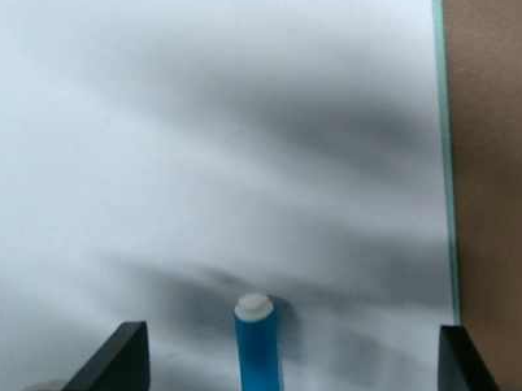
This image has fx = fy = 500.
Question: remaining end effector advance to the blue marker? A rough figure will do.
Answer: 31 mm

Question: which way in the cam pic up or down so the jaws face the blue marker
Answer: Down

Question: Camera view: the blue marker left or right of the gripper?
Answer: Left

